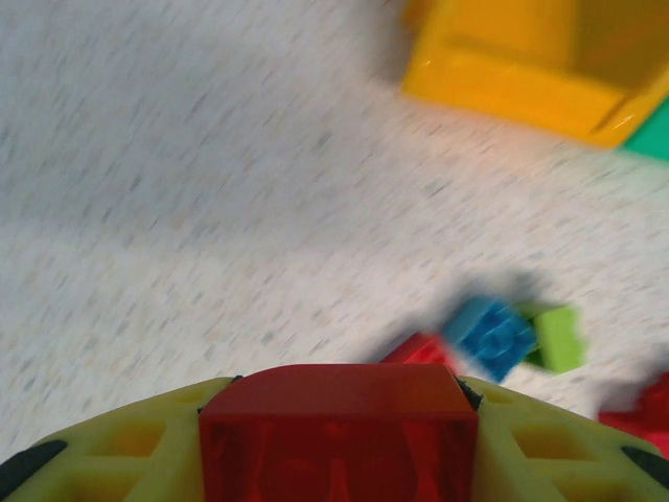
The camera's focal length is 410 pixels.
(1) Does the spot at (317, 394) fall at a range of less than 10 cm from the camera?
Solution: yes
(2) Which of the spot at (470, 140) and the spot at (77, 121) is the camera farther from?
Solution: the spot at (470, 140)
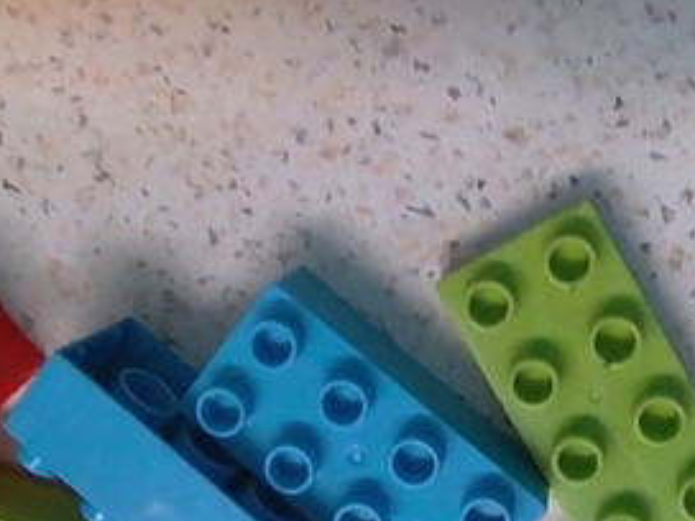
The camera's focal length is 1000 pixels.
(3) Does the spot at (21, 358) fall at a range of less than 9 cm from the camera?
Solution: no
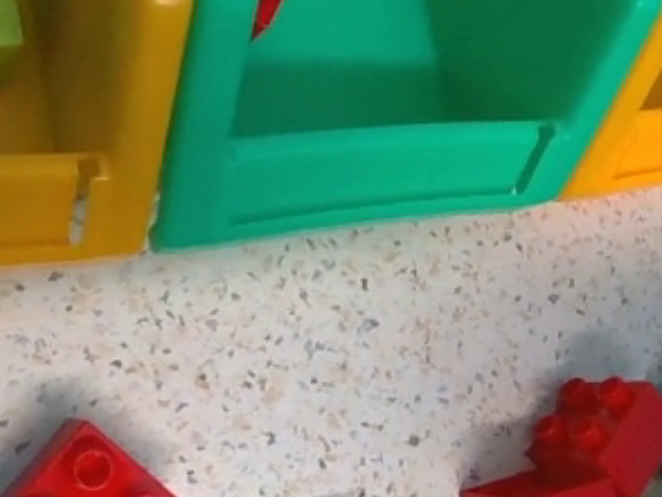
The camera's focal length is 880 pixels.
(4) Does the spot at (262, 466) fall at a range of less than 39 cm from the camera?
Solution: yes
